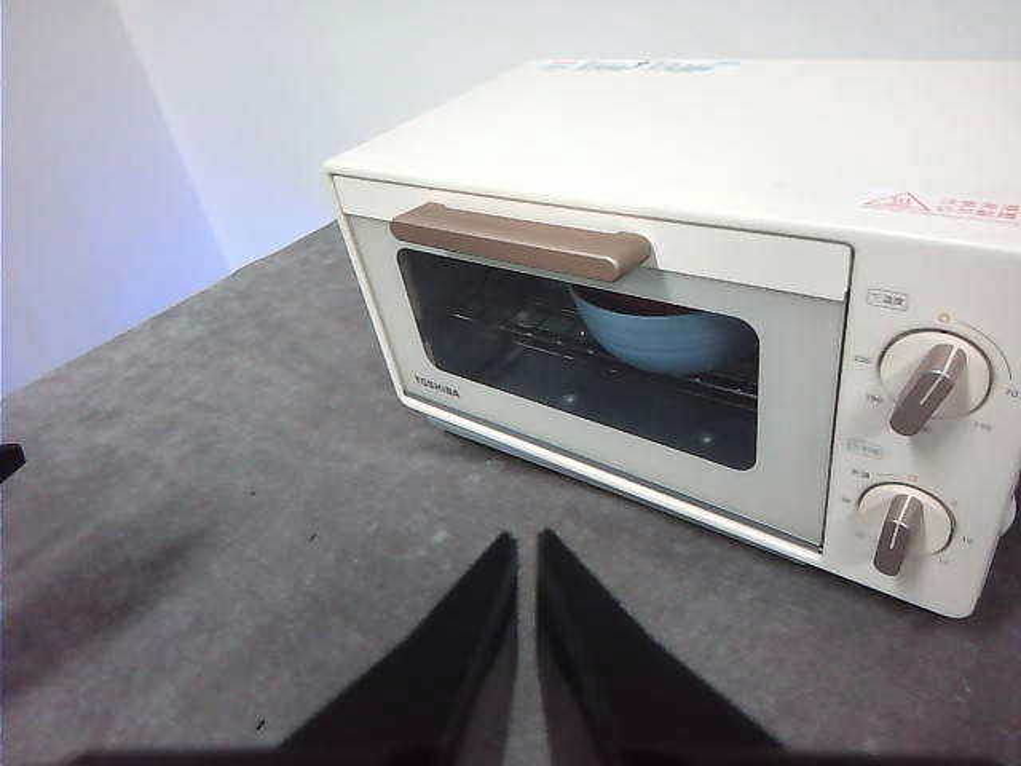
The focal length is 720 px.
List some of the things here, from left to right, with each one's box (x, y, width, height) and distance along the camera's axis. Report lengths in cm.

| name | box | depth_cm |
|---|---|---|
| white toaster oven | [327, 59, 694, 557] | 28.4 |
| blue bowl | [570, 286, 186, 91] | 33.9 |

